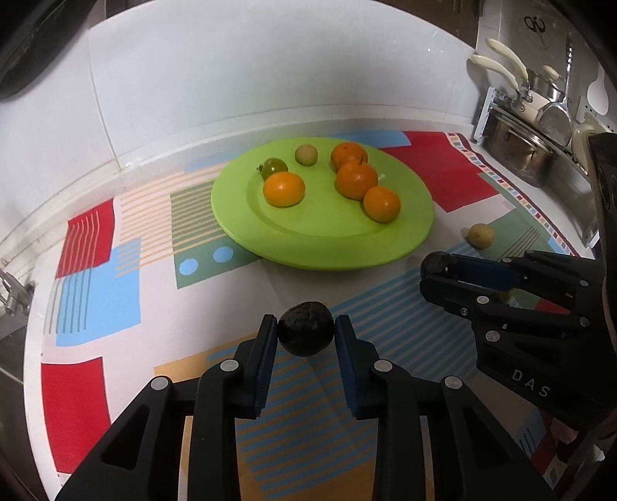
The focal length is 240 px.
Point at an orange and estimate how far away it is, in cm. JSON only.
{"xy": [284, 188], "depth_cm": 19.6}
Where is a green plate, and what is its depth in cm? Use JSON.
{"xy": [326, 232], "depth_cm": 19.4}
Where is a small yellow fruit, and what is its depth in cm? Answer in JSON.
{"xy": [481, 235], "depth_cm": 18.2}
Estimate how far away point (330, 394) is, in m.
0.119
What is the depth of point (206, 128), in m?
0.237
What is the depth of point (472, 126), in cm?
39.9
